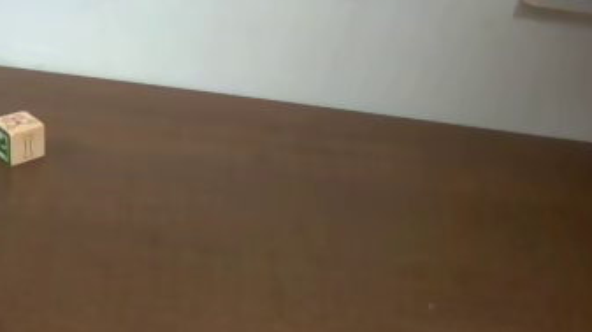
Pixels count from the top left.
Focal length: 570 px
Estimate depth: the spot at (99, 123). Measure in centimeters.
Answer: 50.6 cm
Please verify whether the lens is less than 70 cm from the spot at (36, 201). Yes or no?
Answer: yes
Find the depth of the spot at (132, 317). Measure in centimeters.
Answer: 31.6 cm
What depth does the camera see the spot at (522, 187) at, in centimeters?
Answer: 58.2 cm
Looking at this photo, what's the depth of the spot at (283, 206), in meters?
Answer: 0.457 m
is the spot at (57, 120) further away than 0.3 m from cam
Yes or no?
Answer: yes
